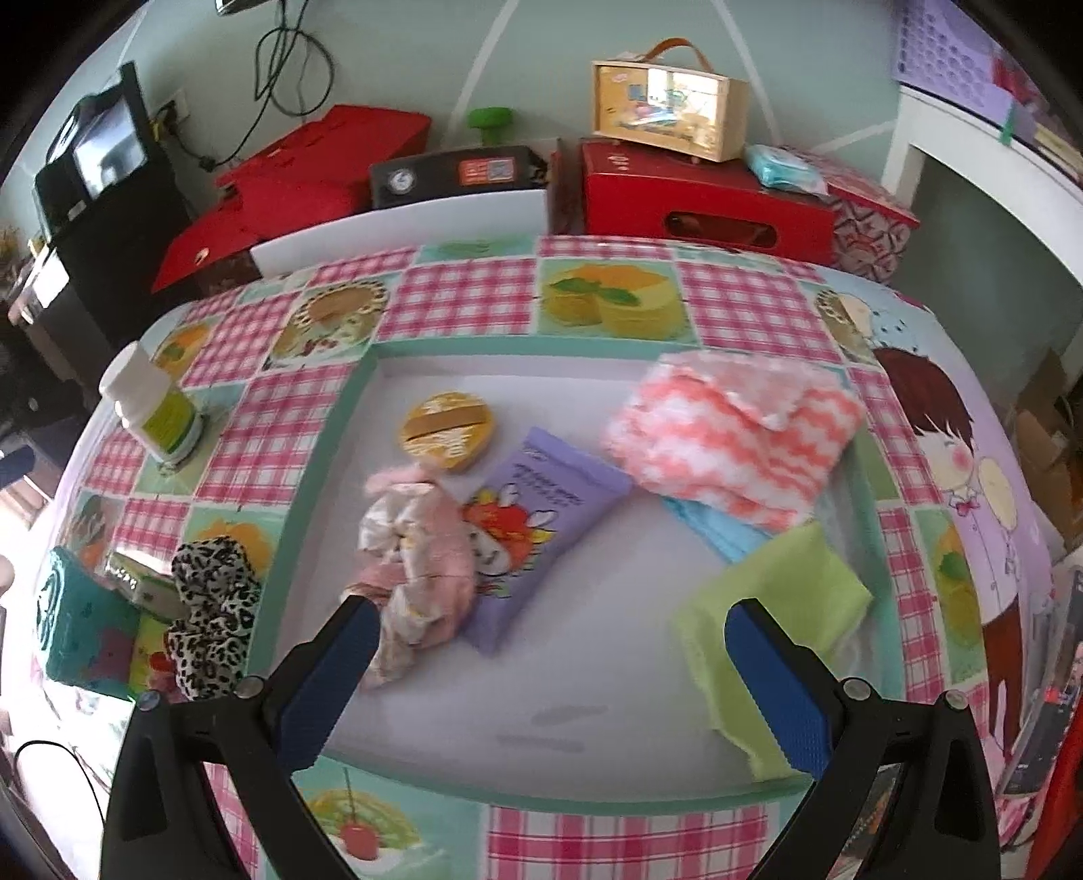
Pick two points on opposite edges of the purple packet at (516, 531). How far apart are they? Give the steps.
Physical span ≈ 4.8 cm
Endpoints: (474, 496), (553, 562)
Span in the image = √((553 - 474)² + (562 - 496)²) = 103 px
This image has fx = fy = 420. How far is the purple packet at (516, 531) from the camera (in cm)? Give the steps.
Distance = focal length · physical span / span in the image = 420 · 4.8 / 103 = 19.6 cm
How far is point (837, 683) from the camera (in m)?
0.06
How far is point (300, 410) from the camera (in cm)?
26.0
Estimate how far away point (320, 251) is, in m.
0.41
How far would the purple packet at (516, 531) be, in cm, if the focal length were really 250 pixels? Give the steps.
Distance = focal length · physical span / span in the image = 250 · 4.8 / 103 = 11.7 cm
